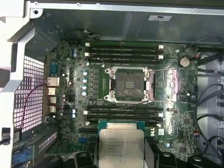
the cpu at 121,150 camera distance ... 146 millimeters.
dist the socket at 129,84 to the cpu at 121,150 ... 196 millimeters.
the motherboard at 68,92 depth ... 332 millimeters.
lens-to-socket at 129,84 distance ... 331 millimeters.
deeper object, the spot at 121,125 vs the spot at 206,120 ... The spot at 206,120.
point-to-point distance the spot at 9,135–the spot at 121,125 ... 130 millimeters.
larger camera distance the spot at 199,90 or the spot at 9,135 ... The spot at 199,90.
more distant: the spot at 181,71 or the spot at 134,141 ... The spot at 181,71.
